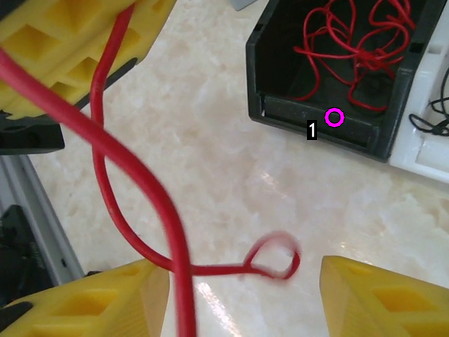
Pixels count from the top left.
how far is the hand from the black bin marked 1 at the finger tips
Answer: 15.6 cm
